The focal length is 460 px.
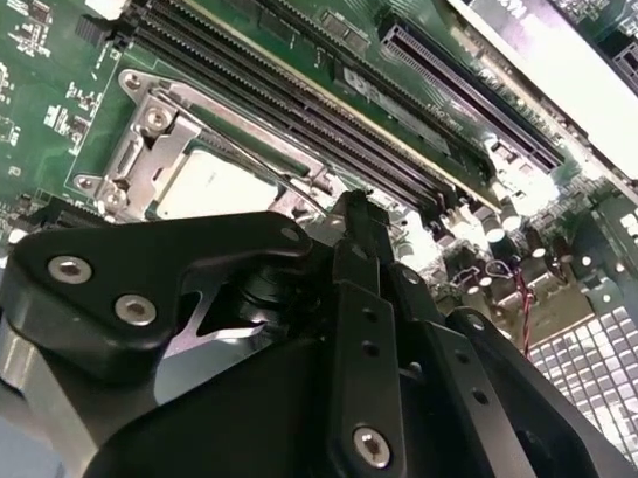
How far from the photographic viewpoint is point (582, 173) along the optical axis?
0.638 ft

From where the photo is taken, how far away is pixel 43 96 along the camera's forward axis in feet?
0.54

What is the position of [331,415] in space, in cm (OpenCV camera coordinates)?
(0.2, 2.5, 6.6)

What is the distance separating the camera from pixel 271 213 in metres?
0.12

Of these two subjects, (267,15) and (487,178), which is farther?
(487,178)

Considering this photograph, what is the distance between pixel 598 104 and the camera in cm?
9.3

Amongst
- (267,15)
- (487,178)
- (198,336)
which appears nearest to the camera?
(198,336)

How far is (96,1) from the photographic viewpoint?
0.13 metres

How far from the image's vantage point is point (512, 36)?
0.08 m

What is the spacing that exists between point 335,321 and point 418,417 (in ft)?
0.07

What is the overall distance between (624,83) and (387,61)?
83mm

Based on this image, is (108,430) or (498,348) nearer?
(108,430)

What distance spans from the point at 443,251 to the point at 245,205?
0.10 metres

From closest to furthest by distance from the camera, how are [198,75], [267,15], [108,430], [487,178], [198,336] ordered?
[108,430], [198,336], [267,15], [198,75], [487,178]

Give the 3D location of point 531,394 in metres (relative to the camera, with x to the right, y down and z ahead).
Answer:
(0.046, 0.034, 0.099)

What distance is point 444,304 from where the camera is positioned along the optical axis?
0.25 m

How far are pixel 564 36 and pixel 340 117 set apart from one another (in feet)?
0.31

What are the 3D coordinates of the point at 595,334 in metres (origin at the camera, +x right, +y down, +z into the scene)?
(0.124, 0.043, 0.204)

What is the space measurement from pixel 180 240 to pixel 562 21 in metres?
0.08

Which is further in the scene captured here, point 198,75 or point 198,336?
point 198,75

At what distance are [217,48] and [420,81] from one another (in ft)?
0.23

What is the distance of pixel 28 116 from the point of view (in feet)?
0.56

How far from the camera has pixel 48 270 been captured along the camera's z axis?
2.81 inches
